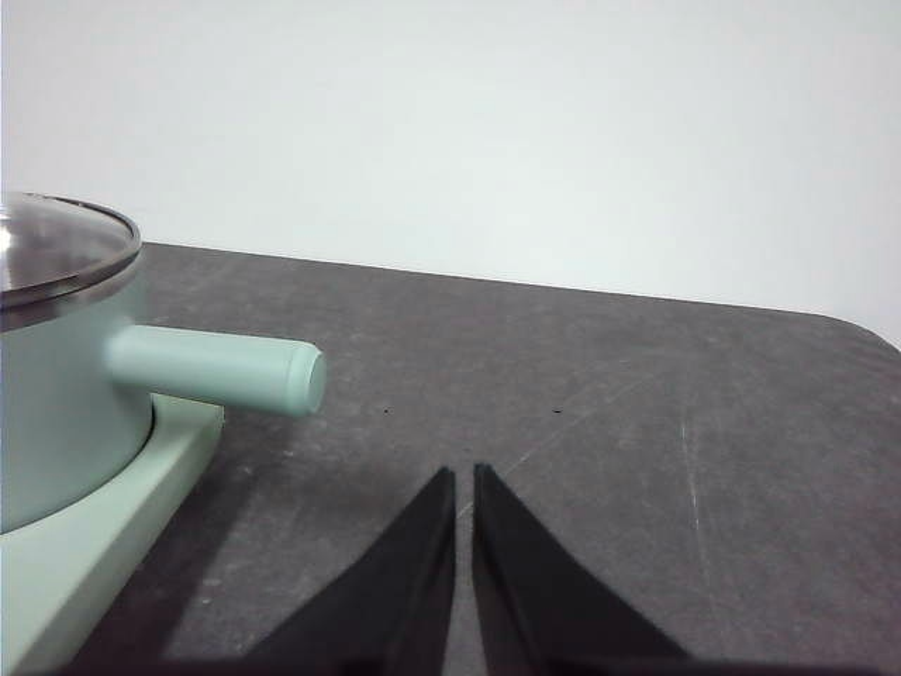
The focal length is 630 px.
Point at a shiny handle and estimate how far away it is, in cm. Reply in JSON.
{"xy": [268, 373], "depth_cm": 24.7}
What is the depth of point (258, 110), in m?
0.671
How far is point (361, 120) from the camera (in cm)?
67.3
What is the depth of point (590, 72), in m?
0.649
